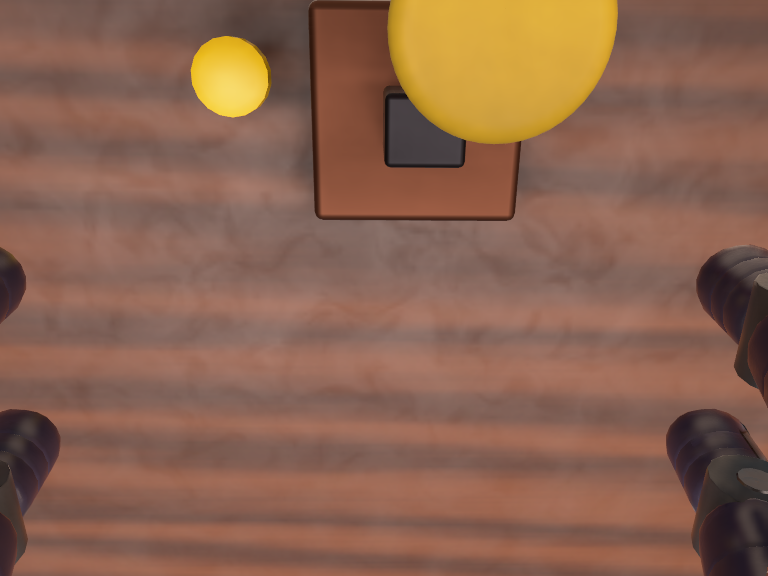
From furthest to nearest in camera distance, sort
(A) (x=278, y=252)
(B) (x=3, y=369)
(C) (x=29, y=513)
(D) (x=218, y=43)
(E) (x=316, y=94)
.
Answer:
1. (C) (x=29, y=513)
2. (B) (x=3, y=369)
3. (A) (x=278, y=252)
4. (E) (x=316, y=94)
5. (D) (x=218, y=43)

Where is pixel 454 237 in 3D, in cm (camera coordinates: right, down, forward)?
(4.2, -3.0, 36.9)

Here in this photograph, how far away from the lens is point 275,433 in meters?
0.418

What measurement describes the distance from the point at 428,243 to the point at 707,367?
0.667 feet

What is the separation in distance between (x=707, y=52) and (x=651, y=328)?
0.537ft

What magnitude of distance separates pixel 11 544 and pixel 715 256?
163 mm

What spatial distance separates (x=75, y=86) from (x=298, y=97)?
0.120 meters

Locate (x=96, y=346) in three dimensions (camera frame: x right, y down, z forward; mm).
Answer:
(-182, 37, 392)

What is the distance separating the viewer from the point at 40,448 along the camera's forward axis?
15.0 cm

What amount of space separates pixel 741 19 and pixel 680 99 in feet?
0.157

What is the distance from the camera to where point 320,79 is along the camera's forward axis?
0.308 m

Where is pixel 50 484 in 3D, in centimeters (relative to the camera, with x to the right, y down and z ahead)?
(-23.2, 13.7, 43.1)

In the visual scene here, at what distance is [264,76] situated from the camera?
28.8 cm

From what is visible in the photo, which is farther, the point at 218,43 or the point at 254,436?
the point at 254,436

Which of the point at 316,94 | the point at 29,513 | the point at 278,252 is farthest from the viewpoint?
the point at 29,513

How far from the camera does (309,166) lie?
0.352 meters

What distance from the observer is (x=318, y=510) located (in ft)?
1.450

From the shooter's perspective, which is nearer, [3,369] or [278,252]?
[278,252]

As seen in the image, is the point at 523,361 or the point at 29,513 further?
the point at 29,513

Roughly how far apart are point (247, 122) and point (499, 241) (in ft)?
0.527

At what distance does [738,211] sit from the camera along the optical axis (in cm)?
36.5

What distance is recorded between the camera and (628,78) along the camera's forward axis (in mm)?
337

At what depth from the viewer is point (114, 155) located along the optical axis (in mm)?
348
